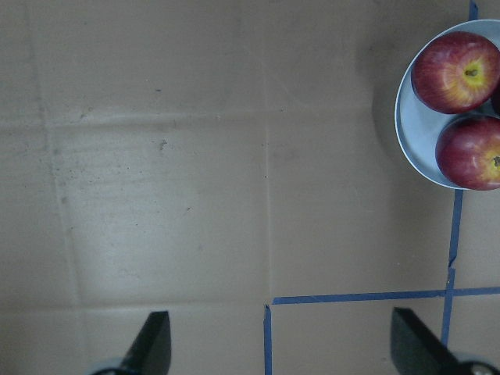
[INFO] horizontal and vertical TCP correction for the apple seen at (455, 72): Right by 17.5 cm, up by 14.6 cm
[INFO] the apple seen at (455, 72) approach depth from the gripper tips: 19.1 cm
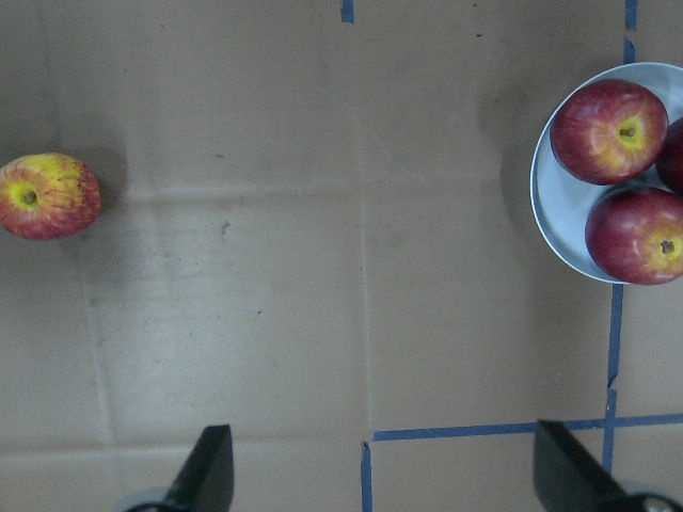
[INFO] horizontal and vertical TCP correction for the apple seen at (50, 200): Left by 22.8 cm, up by 7.9 cm
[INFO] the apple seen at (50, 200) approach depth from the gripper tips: 20.8 cm
